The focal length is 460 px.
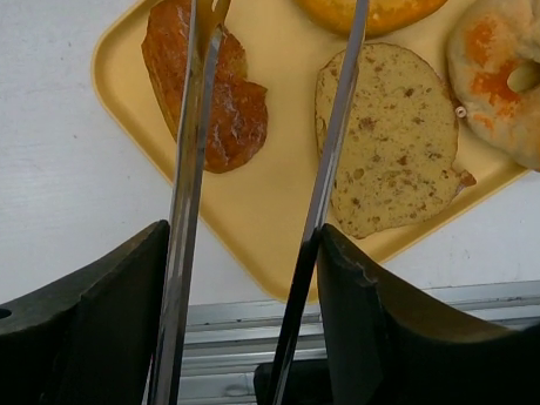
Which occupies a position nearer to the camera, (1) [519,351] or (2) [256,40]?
(1) [519,351]

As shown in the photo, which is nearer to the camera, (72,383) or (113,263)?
(72,383)

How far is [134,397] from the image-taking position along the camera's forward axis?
111mm

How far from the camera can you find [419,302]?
3.38 inches

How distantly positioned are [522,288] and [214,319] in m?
0.224

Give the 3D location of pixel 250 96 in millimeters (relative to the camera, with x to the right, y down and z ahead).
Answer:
(-12, -63, 270)

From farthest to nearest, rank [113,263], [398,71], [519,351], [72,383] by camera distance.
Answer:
[398,71] > [113,263] > [72,383] > [519,351]

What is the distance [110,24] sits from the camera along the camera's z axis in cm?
27.3

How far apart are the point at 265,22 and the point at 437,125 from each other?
11.5 cm

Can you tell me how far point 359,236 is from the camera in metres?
0.286

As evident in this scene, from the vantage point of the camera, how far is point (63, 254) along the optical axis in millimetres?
331

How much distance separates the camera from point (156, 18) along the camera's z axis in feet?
0.836

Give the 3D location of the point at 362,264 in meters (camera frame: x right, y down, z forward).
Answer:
(0.021, 0.014, 0.107)

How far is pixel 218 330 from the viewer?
0.352m

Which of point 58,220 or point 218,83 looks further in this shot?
point 58,220

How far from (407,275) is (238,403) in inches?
6.85

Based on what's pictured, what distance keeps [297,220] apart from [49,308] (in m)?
0.236

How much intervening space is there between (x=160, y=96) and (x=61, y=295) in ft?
0.651

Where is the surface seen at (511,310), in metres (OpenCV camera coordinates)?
(0.177, 0.079, 0.341)

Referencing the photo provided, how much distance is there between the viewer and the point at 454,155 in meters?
0.265

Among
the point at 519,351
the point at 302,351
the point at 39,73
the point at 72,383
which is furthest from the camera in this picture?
the point at 302,351

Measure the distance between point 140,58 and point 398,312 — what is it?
24.5cm

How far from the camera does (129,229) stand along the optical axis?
0.321 meters
